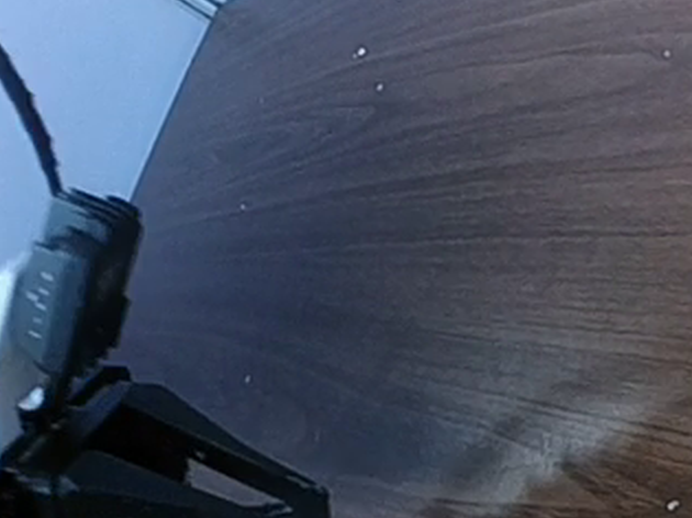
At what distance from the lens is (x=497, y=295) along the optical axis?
0.317 metres

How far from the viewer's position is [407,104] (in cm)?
43.8

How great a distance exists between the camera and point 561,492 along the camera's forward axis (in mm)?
251

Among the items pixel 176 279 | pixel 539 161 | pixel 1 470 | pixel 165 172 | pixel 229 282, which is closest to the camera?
pixel 1 470

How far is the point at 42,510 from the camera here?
0.206 meters

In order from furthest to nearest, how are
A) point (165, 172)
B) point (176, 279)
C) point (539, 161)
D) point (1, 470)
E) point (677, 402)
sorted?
point (165, 172), point (176, 279), point (539, 161), point (677, 402), point (1, 470)

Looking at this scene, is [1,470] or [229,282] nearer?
[1,470]

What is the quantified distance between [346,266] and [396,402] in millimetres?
100

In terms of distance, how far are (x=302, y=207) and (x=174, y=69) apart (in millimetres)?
483

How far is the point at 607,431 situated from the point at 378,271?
17.0 centimetres

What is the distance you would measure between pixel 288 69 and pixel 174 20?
357 mm

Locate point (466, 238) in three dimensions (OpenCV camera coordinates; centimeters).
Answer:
(5.7, -1.0, 34.8)

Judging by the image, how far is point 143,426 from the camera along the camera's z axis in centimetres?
24.5

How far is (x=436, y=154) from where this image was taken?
395mm

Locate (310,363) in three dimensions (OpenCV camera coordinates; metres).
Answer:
(-0.019, 0.057, 0.402)

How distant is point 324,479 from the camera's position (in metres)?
0.354

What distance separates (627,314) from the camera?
263 mm

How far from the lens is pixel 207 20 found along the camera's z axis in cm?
90.6

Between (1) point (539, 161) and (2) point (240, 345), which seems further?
(2) point (240, 345)

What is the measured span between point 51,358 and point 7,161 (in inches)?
24.49

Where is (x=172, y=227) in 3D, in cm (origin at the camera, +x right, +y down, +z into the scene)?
(-15.2, -2.9, 64.3)

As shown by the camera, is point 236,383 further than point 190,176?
No

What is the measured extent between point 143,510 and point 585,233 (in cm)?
19.9
